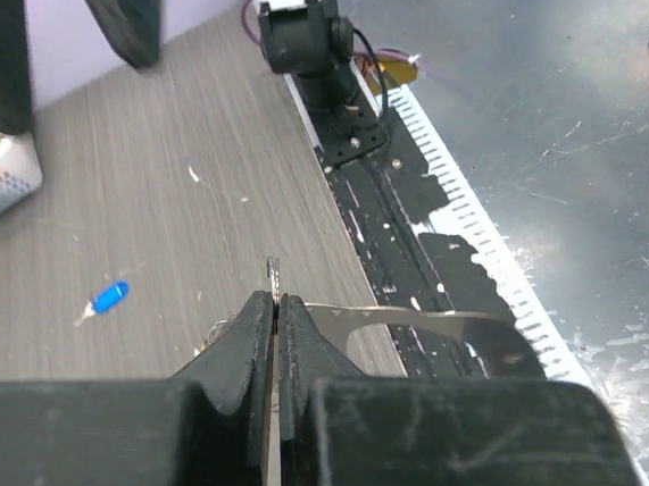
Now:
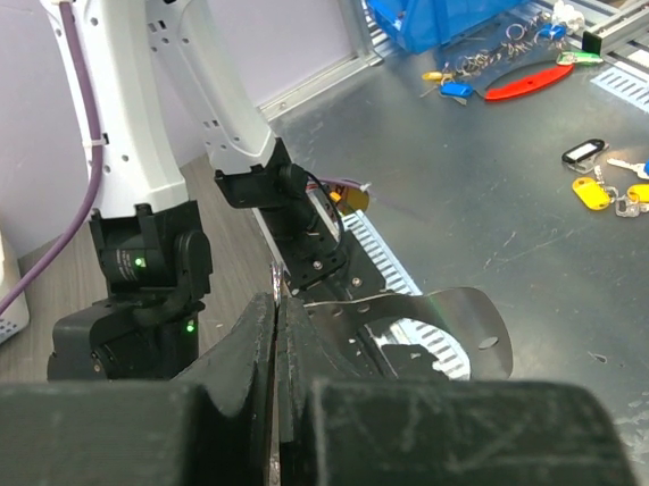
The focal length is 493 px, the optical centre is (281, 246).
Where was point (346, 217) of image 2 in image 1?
[389, 91]
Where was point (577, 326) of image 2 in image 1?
[635, 230]
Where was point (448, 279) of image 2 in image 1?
[498, 169]
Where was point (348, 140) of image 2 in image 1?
[398, 1]
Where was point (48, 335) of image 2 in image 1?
[63, 197]
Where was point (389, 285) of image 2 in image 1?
[431, 170]
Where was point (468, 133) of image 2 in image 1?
[541, 2]
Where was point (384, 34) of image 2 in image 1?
out of view
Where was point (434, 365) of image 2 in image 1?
[473, 257]
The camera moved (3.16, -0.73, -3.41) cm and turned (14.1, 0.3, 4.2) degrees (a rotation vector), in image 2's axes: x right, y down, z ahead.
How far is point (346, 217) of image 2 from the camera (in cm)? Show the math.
Same point in image 1: (389, 91)
Lens distortion: small
Corrected for the turn = (389, 91) rotated by (-14.1, -0.3, -4.2) degrees = (375, 210)
Shift in x = 375 - 346 = 29 px
Pixels from centre = 375 - 281 = 94 px
Depth = (focal length × move right - pixels from centre × move ahead) / shift = (493 × 3.16 - 94 × (-3.41)) / 29 = (1557.88 - (-320.54)) / 29 = 1878.42 / 29 = 64.8 cm
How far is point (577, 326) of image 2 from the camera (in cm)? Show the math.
Same point in image 1: (635, 230)
Lens distortion: small
Corrected for the turn = (635, 230) rotated by (-14.1, -0.3, -4.2) degrees = (639, 326)
Shift in x = 639 - 577 = 62 px
Pixels from centre = 639 - 281 = 358 px
Depth = (focal length × move right - pixels from centre × move ahead) / shift = (493 × 3.16 - 358 × (-3.41)) / 62 = (1557.88 - (-1220.78)) / 62 = 2778.66 / 62 = 44.8 cm
